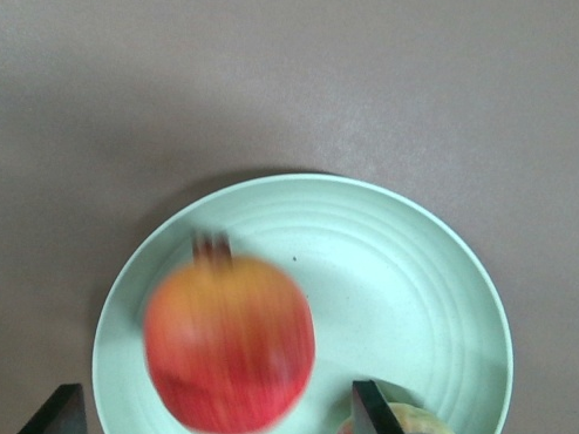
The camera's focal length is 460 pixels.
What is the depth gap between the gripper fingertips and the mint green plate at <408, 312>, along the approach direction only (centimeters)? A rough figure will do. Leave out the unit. 8
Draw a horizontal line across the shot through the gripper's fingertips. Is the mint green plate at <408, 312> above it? yes
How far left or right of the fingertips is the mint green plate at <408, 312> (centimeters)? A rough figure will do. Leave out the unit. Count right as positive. 10
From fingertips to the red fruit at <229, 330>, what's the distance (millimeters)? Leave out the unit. 22
